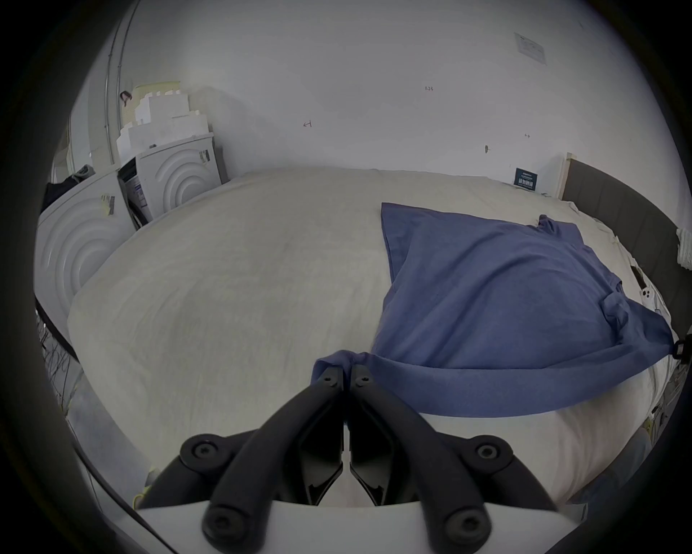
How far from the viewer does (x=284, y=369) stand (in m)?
0.169

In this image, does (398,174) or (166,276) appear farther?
(398,174)

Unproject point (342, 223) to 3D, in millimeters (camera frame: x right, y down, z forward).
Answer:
(-7, -105, 386)

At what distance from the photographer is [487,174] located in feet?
2.865

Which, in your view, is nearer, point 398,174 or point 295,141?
point 398,174

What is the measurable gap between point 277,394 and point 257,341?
6.3cm

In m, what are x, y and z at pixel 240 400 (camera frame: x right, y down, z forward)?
(-0.093, 0.108, 0.143)

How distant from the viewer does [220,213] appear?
1.660ft

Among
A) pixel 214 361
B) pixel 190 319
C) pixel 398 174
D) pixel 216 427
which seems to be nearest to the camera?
pixel 216 427

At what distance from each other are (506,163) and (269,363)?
1.367m

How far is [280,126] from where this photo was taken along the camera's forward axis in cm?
91.5

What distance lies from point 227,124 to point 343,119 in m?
0.757

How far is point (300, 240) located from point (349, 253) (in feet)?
0.319

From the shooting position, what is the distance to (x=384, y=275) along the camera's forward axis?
26.4 centimetres

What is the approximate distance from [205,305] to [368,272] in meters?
0.226

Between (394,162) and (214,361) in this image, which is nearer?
(214,361)

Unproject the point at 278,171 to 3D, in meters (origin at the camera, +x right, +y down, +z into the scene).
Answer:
(-0.362, -0.560, 0.949)

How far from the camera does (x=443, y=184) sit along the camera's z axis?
25.83 inches

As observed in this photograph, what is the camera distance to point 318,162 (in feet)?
3.391

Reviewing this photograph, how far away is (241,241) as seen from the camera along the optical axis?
35.8 cm

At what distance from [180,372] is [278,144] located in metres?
1.231

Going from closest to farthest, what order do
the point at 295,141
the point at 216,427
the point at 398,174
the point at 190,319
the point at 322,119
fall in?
the point at 216,427, the point at 190,319, the point at 398,174, the point at 322,119, the point at 295,141

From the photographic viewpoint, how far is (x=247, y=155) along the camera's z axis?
1045 millimetres
